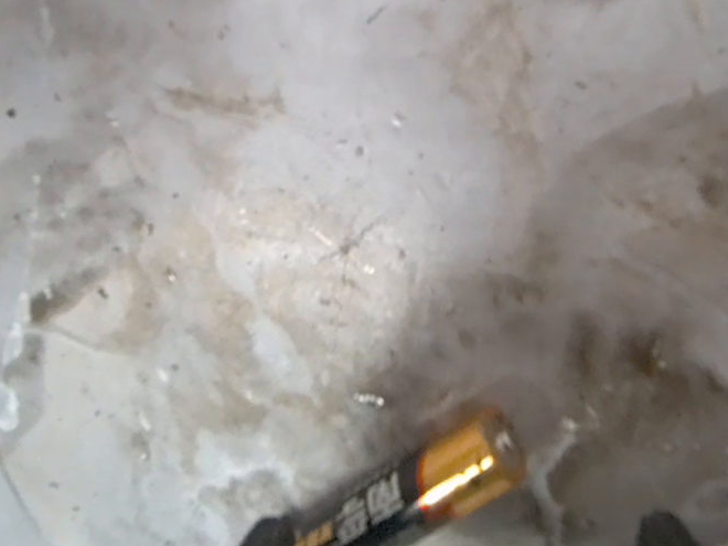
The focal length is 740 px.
Q: Is there a battery in this image? Yes or no?
A: Yes
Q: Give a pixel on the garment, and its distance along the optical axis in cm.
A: Not in frame
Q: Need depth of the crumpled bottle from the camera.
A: Not found
